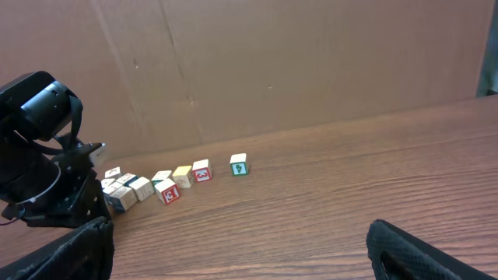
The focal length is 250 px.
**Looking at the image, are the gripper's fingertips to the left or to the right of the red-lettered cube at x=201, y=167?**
Right.

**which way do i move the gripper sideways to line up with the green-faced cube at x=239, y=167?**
Left.

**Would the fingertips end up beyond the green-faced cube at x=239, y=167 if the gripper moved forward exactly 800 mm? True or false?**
True.

